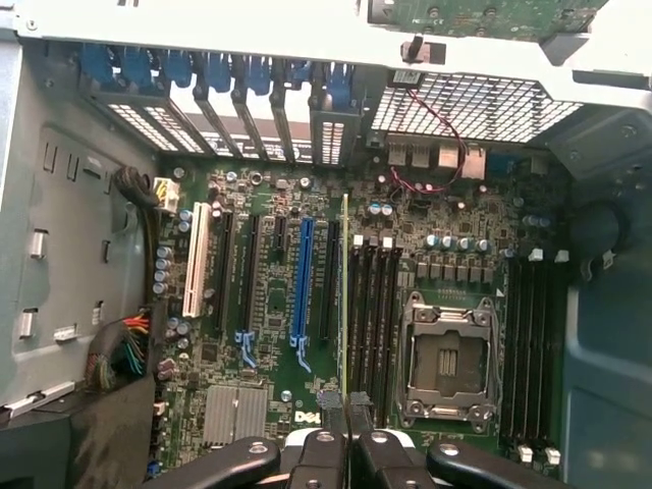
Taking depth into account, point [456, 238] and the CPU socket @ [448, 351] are 8.8 centimeters apart.
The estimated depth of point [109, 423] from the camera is 22.3 centimeters.
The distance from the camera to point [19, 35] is 16.9 centimeters.
